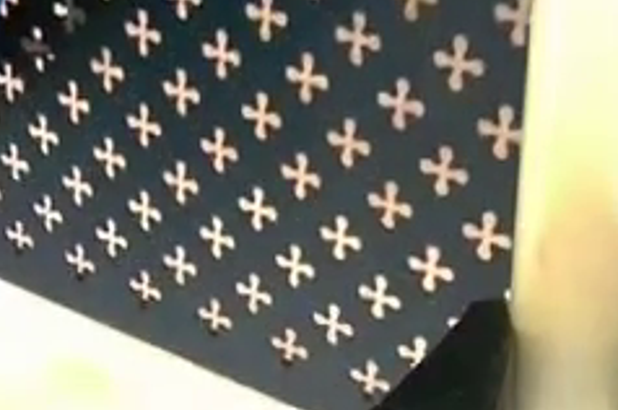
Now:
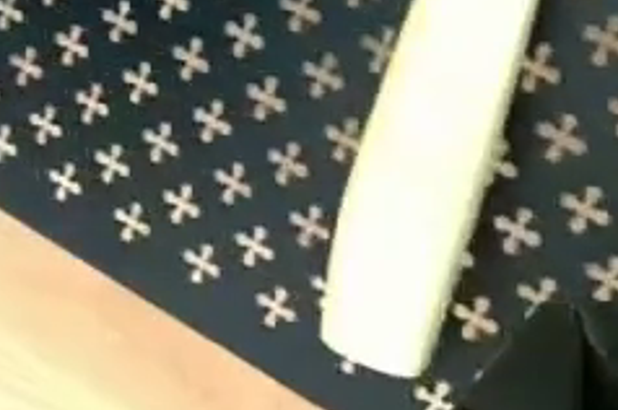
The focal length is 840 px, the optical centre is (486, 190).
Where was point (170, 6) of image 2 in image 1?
[185, 100]
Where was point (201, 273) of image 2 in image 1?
[292, 357]
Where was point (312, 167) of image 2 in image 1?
[367, 238]
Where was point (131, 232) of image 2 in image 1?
[218, 326]
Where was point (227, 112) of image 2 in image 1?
[270, 197]
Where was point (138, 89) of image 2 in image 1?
[182, 188]
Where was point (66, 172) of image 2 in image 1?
[144, 279]
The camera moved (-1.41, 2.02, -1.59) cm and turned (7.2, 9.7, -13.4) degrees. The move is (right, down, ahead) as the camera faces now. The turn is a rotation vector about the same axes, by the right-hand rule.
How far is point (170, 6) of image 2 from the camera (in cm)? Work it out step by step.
In image 1: (185, 100)
Lens distortion: small
Without the rotation = (185, 100) rotated by (-7.2, -9.7, 13.4) degrees = (38, 113)
Parallax in x = 38 - 170 = -132 px
Pixels from centre = 38 - 486 = -448 px
Depth = (focal length · move right - pixels from centre · move ahead) / parallax = (840 · (-1.41) - (-448) · (-1.59)) / (-132) = (-1184.4 - 712.32) / (-132) = -1896.72 / (-132) = 14.4 cm
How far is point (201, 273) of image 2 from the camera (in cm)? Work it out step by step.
In image 1: (292, 357)
Lens distortion: small
Without the rotation = (292, 357) rotated by (-7.2, -9.7, 13.4) degrees = (76, 411)
Parallax in y = 411 - 273 = 138 px
Pixels from centre = 411 - 190 = 221 px
Depth = (focal length · move down - pixels from centre · move ahead) / parallax = (840 · 2.02 - 221 · (-1.59)) / 138 = (1696.8 - (-351.39)) / 138 = 2048.19 / 138 = 14.8 cm
